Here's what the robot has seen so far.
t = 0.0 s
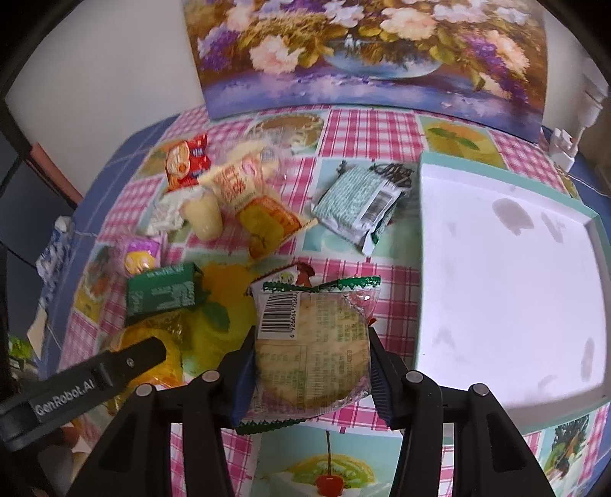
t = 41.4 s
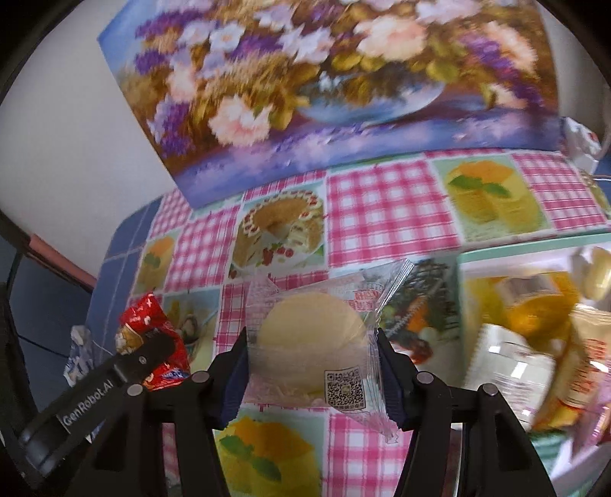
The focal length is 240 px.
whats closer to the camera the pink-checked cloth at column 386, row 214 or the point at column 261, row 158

pink-checked cloth at column 386, row 214

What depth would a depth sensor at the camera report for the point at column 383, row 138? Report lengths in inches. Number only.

9.2

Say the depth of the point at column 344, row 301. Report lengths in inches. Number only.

4.5

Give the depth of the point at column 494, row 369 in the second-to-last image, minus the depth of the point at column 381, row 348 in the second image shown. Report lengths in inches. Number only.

1.1

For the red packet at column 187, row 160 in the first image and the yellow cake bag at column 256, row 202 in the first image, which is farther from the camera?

red packet

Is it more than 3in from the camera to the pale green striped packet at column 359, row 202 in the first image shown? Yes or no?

yes

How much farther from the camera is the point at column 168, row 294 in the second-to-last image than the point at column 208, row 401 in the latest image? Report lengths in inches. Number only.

4.1

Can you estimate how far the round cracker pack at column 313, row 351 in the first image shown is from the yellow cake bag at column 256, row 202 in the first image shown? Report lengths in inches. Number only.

4.9

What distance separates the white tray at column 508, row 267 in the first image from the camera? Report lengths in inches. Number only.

6.0

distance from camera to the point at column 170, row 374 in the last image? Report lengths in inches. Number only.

5.2

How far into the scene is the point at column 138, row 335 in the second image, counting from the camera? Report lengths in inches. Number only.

5.2

